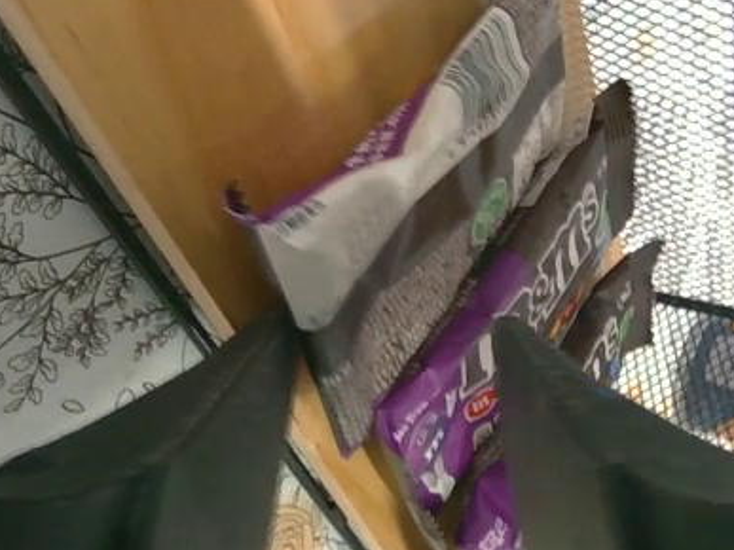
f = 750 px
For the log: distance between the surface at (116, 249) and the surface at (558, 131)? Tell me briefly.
It comes to 0.125 m.
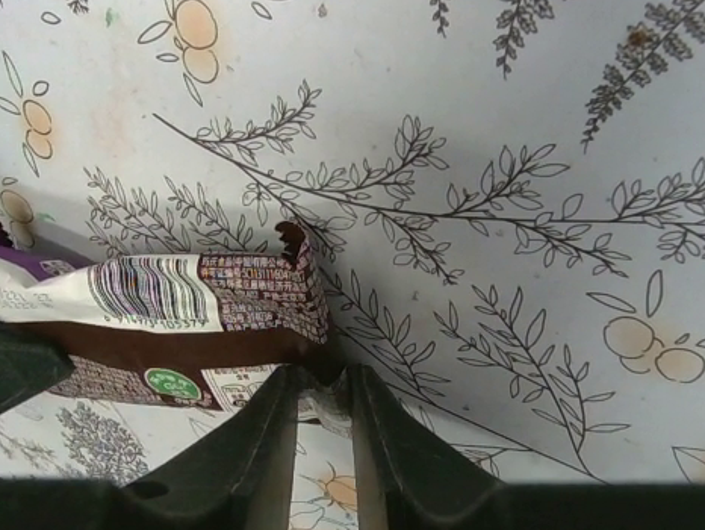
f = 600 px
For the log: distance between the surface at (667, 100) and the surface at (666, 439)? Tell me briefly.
It comes to 0.069 m.
